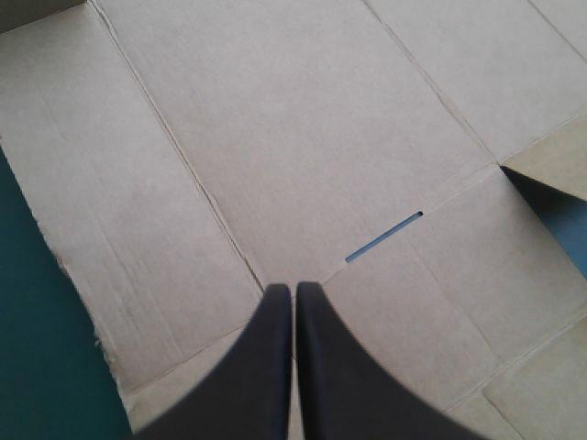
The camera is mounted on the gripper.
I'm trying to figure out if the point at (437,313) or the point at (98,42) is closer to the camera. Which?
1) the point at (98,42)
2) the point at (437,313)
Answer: 2)
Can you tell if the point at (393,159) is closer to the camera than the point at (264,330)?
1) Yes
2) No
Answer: 2)
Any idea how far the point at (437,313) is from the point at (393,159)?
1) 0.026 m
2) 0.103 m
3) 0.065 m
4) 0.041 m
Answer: 2)
